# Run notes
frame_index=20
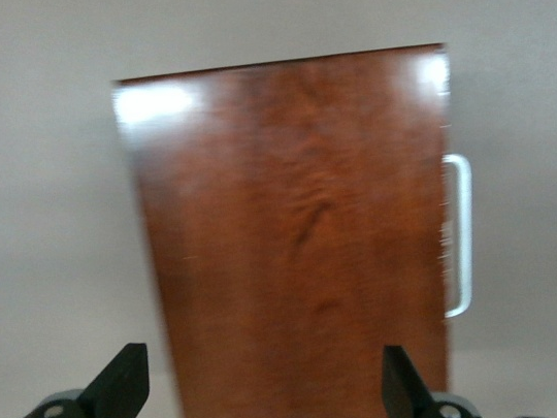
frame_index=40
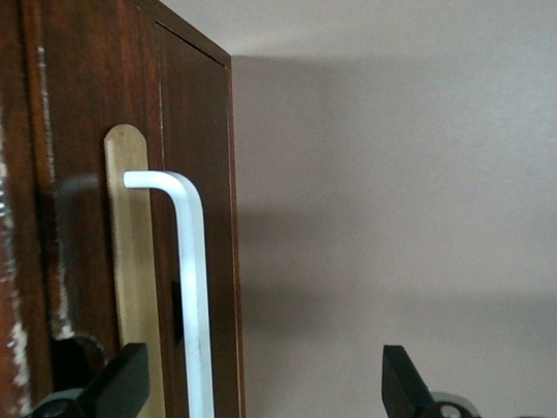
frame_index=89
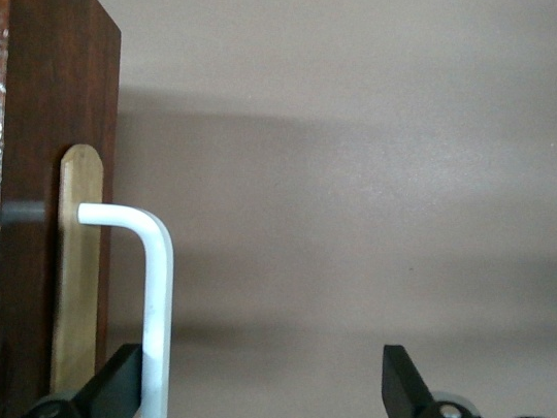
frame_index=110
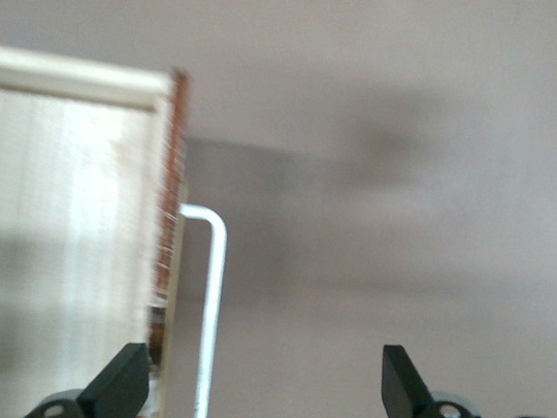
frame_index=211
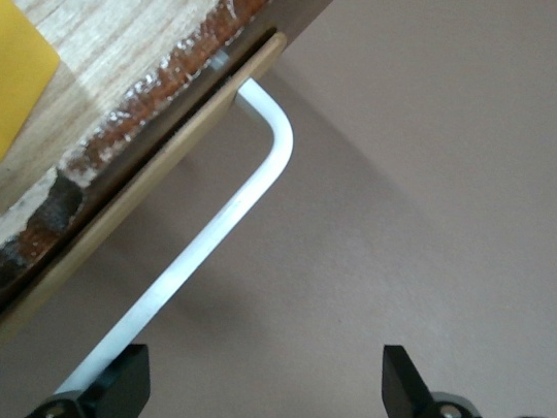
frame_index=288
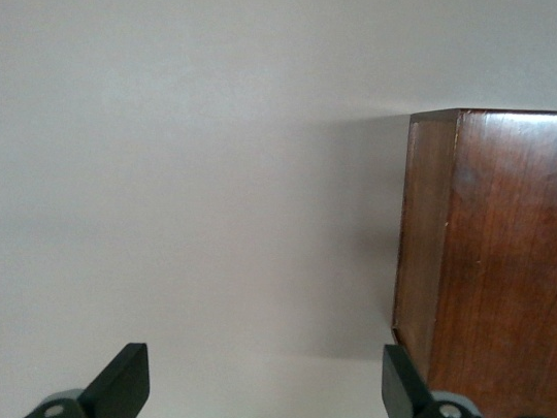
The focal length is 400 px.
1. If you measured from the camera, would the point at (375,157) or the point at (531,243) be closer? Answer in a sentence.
The point at (531,243) is closer to the camera.
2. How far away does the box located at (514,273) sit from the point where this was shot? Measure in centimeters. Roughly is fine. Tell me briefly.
Somewhere near 40 cm.
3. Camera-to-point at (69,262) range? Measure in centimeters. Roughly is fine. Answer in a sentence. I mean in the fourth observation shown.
The depth is 29 cm.
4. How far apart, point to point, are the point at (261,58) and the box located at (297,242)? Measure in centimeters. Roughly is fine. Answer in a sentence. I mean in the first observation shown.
That's roughly 28 cm.
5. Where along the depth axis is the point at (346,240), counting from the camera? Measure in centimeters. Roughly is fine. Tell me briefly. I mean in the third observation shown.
Around 28 cm.
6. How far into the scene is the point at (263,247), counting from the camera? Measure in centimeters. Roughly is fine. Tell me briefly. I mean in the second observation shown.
About 33 cm from the camera.
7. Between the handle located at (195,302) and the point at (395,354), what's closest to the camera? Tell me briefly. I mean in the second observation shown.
The point at (395,354), I think.
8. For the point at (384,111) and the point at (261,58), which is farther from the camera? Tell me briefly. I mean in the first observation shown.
The point at (261,58), by depth.
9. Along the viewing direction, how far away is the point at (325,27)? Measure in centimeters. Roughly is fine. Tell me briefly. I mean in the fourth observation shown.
Estimated at 43 cm.
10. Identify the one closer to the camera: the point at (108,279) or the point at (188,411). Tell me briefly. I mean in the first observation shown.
Closer: the point at (188,411)
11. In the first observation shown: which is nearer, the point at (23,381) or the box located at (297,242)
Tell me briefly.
Going with the box located at (297,242).
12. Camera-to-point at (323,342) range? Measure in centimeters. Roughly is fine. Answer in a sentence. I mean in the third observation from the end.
The point at (323,342) sits about 43 cm away.
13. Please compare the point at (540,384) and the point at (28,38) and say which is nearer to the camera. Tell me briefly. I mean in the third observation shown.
The point at (28,38).
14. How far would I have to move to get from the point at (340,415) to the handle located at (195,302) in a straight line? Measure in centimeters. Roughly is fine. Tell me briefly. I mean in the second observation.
Roughly 22 cm in a straight line.
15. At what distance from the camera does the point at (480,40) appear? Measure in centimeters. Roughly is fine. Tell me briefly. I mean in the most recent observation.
Close to 55 cm.
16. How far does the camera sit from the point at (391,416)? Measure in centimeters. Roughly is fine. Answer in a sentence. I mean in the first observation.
Its depth is about 13 cm.
